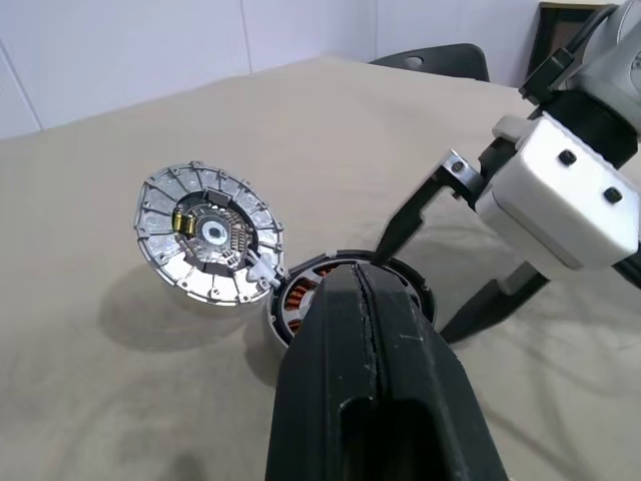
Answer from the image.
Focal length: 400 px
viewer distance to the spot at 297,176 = 387 mm.
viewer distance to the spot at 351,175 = 382 mm.
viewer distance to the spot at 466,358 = 210 mm.
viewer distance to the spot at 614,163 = 177 mm.
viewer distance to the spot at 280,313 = 217 mm.
